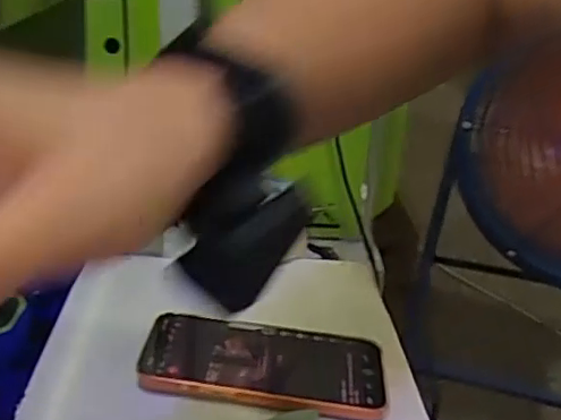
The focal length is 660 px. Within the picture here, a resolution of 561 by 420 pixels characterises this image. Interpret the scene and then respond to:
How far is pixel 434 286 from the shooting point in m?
1.747

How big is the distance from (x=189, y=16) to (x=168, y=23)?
0.018 m

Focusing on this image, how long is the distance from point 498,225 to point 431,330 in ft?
1.448

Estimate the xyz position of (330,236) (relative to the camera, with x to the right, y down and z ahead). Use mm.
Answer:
(47, 27, 682)

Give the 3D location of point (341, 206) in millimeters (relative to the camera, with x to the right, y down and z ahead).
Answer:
(57, -3, 669)

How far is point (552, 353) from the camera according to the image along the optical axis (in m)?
1.699

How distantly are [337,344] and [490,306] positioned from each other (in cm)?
139.1

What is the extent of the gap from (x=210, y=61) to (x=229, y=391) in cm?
25.5

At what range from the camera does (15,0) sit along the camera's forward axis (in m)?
0.574

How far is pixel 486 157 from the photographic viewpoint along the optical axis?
4.469ft

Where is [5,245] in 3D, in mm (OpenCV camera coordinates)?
(-75, 10, 171)

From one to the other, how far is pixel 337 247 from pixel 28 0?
1.238ft

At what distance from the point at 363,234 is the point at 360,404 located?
0.291 meters

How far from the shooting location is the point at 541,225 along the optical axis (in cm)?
134.2

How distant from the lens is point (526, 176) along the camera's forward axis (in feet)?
4.471

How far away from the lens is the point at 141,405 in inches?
16.79

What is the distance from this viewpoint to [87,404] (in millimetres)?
413

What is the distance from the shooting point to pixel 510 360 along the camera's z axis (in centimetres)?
164.0
